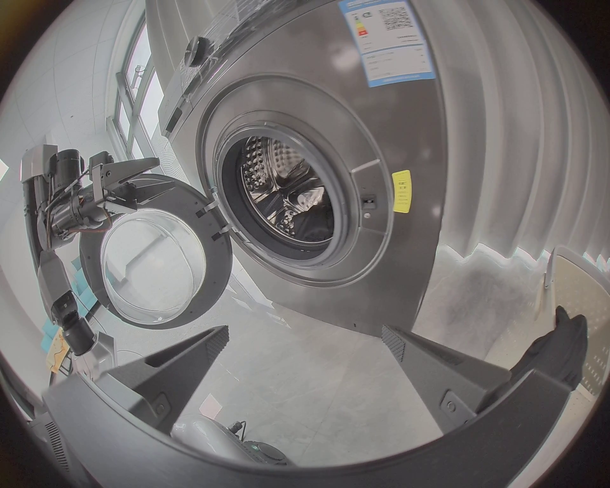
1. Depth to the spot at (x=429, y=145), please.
5.1 inches.
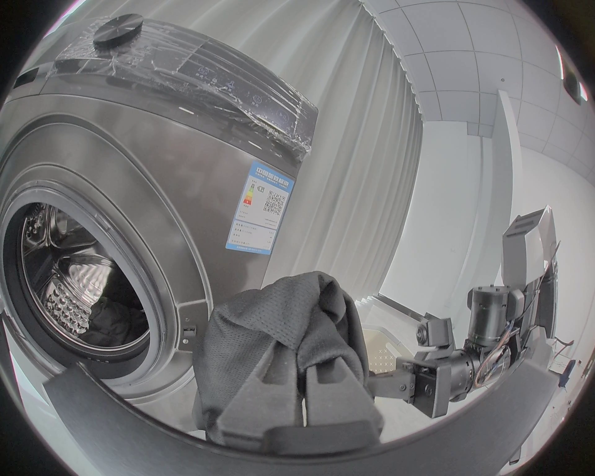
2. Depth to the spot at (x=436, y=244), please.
66.2 inches.
